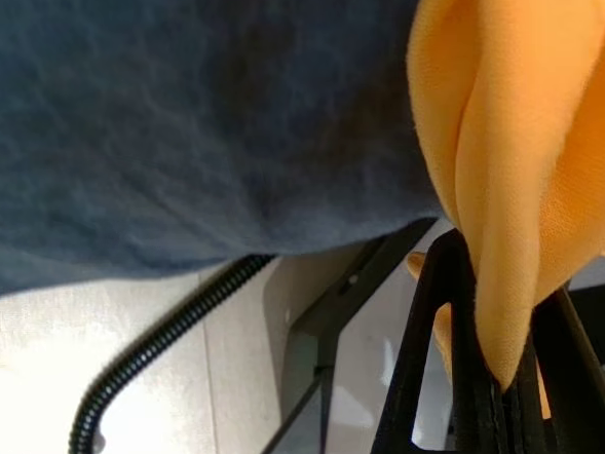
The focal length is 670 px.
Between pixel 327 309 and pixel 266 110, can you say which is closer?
pixel 266 110

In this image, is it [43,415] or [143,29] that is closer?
[143,29]

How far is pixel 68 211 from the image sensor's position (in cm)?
11.6

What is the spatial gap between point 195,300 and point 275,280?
0.076 m

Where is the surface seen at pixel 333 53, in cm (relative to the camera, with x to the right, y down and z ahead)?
(0.5, -2.4, 9.6)

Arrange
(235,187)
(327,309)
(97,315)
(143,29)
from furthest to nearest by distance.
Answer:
(97,315) > (327,309) > (235,187) > (143,29)

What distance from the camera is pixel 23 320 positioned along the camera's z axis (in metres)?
0.647

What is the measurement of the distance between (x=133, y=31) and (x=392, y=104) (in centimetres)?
3.7

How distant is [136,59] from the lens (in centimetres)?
9.2

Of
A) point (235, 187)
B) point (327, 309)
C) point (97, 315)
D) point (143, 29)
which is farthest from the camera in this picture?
point (97, 315)

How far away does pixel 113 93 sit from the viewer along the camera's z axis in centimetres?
9.6

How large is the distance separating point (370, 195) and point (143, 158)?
0.040m

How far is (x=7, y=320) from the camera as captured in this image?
25.43 inches

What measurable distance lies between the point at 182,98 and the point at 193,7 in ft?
0.046

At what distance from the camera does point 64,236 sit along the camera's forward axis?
0.124 metres

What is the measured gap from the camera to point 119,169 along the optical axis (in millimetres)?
108

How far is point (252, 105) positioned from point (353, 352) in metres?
0.359

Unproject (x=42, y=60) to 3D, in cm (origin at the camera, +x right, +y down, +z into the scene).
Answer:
(-3.1, -2.0, 9.0)

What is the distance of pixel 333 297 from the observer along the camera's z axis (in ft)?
1.582

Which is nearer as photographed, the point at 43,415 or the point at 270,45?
the point at 270,45

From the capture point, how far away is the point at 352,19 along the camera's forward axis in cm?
9.3

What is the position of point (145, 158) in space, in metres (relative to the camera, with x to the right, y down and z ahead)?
(-0.023, -0.010, 0.107)

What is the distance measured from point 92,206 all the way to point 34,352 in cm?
58.8
